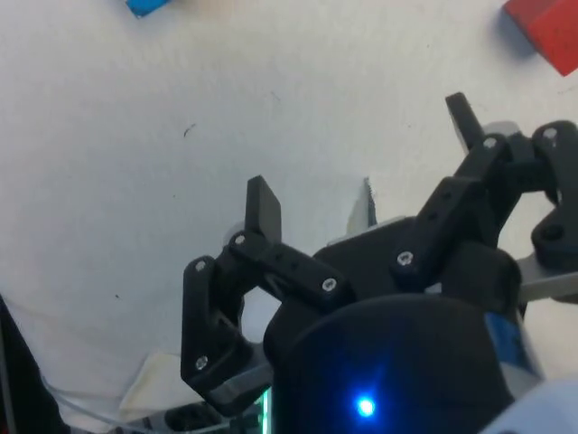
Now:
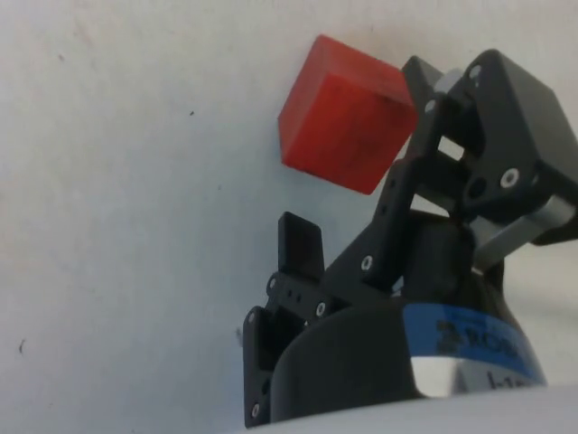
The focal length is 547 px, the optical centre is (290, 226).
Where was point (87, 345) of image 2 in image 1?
[240, 150]
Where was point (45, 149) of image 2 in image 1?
out of view
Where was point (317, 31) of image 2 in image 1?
out of view
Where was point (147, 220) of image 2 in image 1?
[360, 52]
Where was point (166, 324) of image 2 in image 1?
[313, 153]
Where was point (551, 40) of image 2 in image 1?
out of view
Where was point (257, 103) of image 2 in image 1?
out of view
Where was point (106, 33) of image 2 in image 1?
out of view
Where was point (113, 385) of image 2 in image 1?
[235, 196]
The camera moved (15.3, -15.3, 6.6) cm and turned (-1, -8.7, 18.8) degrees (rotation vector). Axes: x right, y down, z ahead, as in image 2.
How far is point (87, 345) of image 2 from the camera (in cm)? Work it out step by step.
Match in image 1: (240, 150)
Lens distortion: small
With the camera's turn undone = (240, 150) rotated by (1, 8.7, -18.8) degrees = (298, 147)
Parallax in x = 298 − 87 = 211 px
Pixels from centre = 298 − 290 = 8 px
Depth = (focal length × move right − pixels from centre × move ahead) ÷ parallax = (547 × 15.3 − 8 × 6.6) ÷ 211 = (8369.1 − 52.8) ÷ 211 = 8316.3 ÷ 211 = 39.4 cm
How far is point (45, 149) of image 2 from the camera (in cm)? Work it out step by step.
Match in image 1: out of view, so can't triangulate
Depth ≈ 30.2 cm
